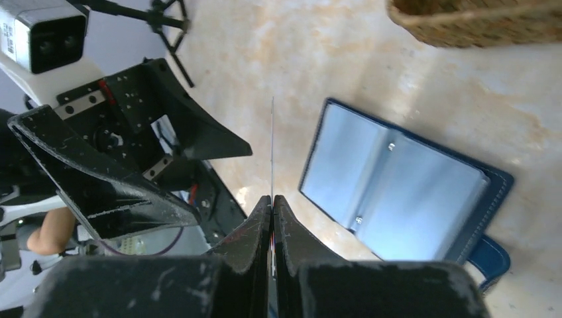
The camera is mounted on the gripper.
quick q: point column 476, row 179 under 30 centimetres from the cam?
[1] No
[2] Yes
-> 2
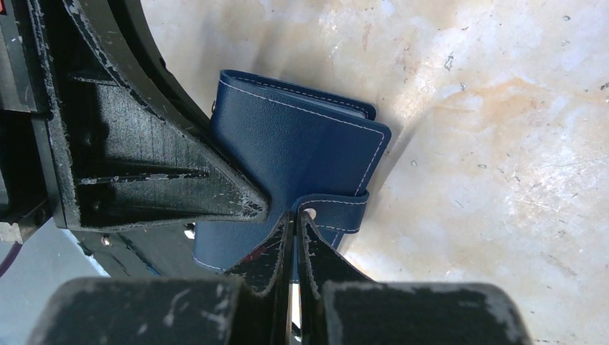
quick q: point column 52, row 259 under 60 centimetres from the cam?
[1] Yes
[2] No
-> 1
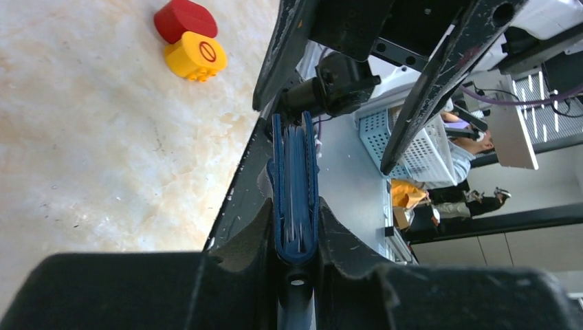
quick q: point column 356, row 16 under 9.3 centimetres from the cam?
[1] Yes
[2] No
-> 2
